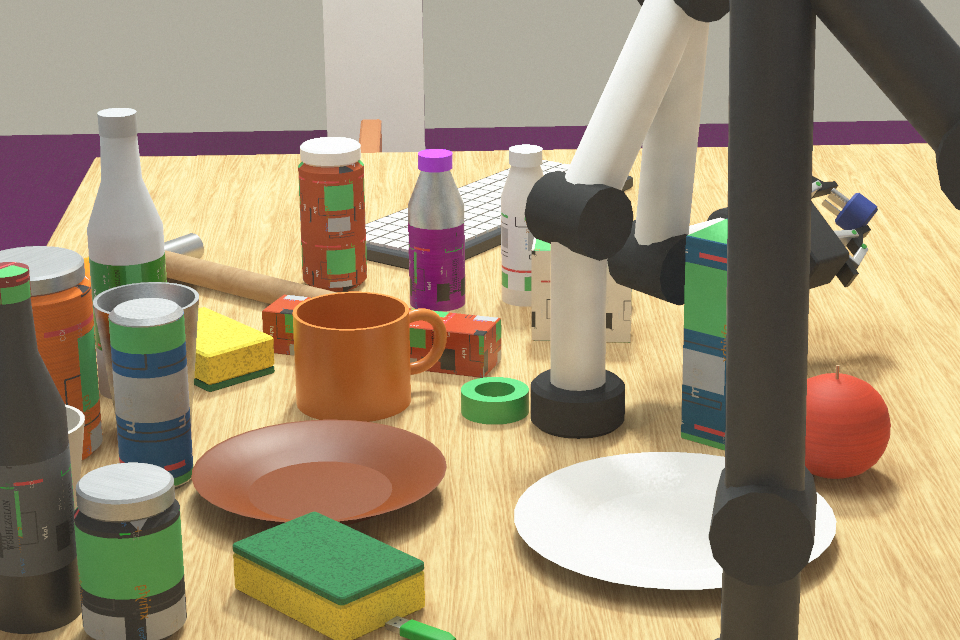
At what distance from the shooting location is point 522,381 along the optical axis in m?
1.698

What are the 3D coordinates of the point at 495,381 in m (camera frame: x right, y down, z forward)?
(0.012, 0.049, 1.646)

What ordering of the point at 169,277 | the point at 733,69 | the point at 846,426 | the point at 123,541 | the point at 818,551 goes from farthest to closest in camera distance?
1. the point at 169,277
2. the point at 846,426
3. the point at 818,551
4. the point at 123,541
5. the point at 733,69

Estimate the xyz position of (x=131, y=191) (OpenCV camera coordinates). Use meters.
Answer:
(-0.273, -0.101, 1.621)

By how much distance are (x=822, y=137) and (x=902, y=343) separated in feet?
14.158

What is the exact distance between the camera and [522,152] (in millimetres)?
1834

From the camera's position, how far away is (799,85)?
1.056 metres

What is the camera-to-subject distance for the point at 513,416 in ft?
5.295

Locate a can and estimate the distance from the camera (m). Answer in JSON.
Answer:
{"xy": [152, 385], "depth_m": 1.465}

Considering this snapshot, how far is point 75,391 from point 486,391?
327 millimetres

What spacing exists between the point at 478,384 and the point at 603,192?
0.207 m

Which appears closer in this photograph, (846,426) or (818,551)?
(818,551)

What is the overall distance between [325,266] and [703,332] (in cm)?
47.8

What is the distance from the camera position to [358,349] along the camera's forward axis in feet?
5.242

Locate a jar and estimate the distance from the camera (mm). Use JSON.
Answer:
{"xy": [129, 553], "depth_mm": 1252}

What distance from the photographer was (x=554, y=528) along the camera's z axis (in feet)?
4.629

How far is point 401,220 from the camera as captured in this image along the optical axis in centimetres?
206.8

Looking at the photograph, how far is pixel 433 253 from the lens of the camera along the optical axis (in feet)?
5.898

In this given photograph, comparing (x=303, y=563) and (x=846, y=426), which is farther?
(x=846, y=426)
